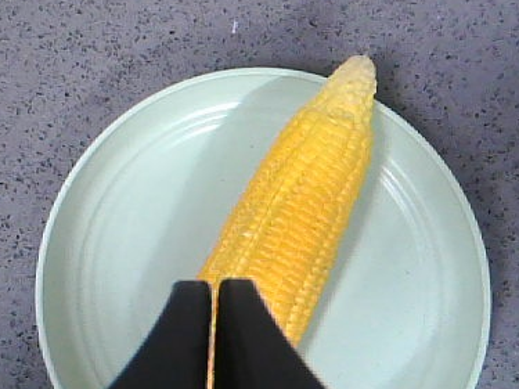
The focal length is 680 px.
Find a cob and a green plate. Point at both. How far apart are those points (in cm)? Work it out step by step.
Cob: pixel (306, 190), depth ≈ 28.0 cm
Green plate: pixel (119, 249), depth ≈ 31.8 cm
Gap in the image plane ≈ 8.7 cm
Depth gap = 31.8 - 28.0 = 3.8 cm
Distance = √(gap in the image plane² + depth gap²) = √(8.7² + 3.8²) = 9.5 cm
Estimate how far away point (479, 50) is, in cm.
35.0
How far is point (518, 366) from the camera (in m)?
0.314
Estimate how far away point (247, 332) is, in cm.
9.6
